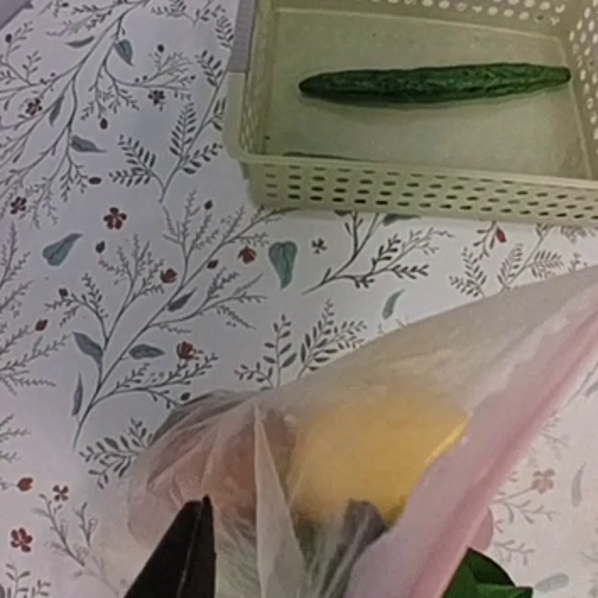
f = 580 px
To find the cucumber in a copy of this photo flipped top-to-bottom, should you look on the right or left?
Right.

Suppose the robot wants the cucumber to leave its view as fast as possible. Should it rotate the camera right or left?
Left.

